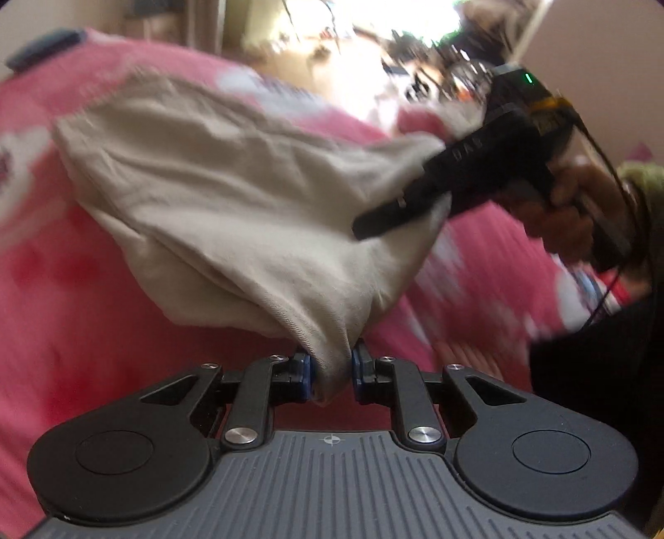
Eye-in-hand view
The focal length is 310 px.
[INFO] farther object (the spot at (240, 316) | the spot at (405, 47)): the spot at (405, 47)
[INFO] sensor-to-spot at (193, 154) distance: 8.1in
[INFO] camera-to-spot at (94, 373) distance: 7.1in
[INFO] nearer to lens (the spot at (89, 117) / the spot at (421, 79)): the spot at (89, 117)
